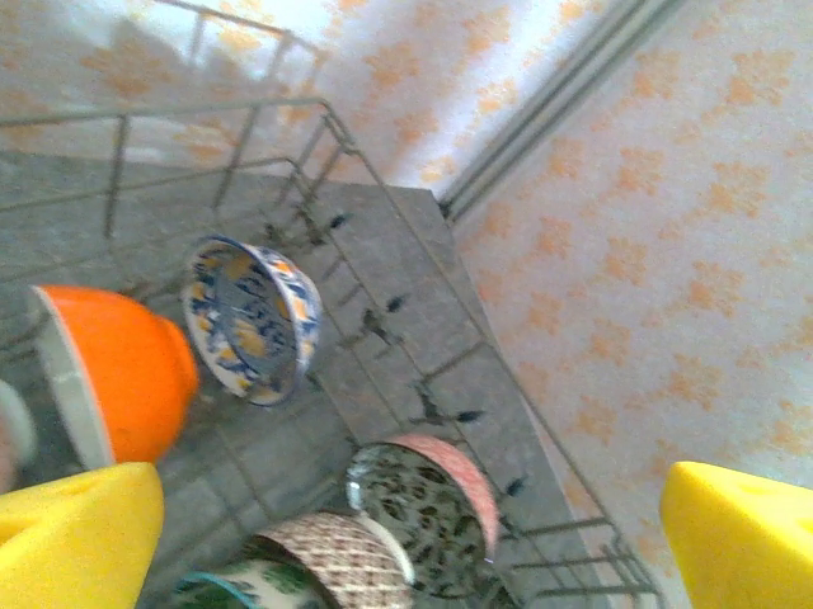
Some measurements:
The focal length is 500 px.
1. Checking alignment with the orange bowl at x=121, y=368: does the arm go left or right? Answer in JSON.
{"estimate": "left"}
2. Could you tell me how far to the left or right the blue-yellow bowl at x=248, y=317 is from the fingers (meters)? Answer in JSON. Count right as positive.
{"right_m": -0.128}
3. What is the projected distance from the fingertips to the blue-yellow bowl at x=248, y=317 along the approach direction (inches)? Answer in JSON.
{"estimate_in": 10.8}
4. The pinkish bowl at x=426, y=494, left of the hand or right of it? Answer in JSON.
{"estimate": "right"}
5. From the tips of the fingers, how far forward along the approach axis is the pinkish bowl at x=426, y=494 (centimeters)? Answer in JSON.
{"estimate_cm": 19.5}
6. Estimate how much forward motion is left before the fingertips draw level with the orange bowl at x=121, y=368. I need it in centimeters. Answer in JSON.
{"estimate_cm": 12.4}
